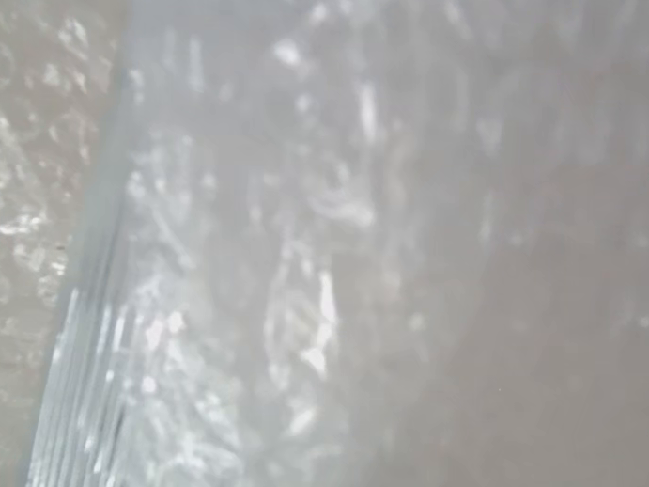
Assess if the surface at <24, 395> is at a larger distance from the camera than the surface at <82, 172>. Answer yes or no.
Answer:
Yes
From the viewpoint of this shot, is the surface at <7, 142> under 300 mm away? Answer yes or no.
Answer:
Yes
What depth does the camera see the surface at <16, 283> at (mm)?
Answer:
226 mm
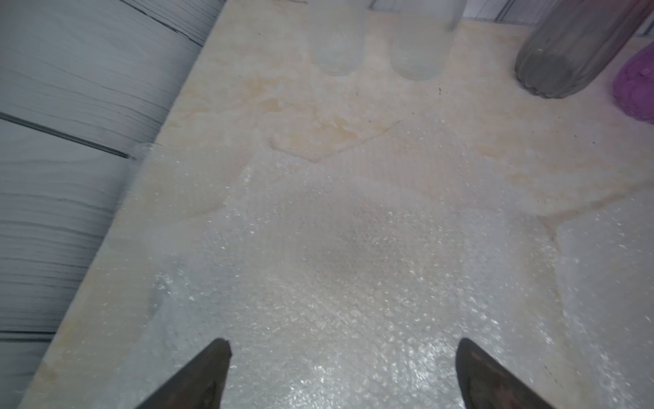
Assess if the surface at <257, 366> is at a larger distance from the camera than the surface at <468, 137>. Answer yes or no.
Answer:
No
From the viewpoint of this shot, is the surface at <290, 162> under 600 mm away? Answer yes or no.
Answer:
Yes
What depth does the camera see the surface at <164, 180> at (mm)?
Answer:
301 mm
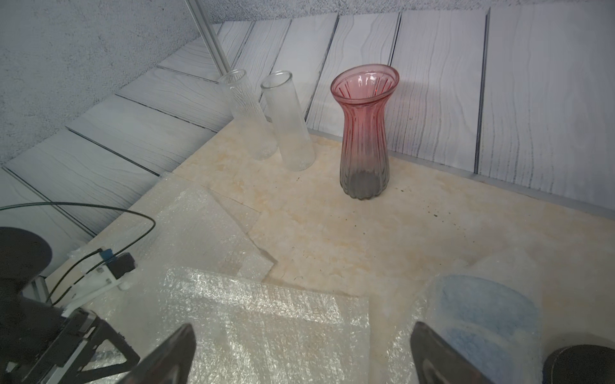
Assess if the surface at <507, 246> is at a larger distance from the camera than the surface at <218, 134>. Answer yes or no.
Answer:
No
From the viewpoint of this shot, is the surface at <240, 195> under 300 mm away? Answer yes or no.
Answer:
No
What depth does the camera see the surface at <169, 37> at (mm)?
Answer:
647 mm
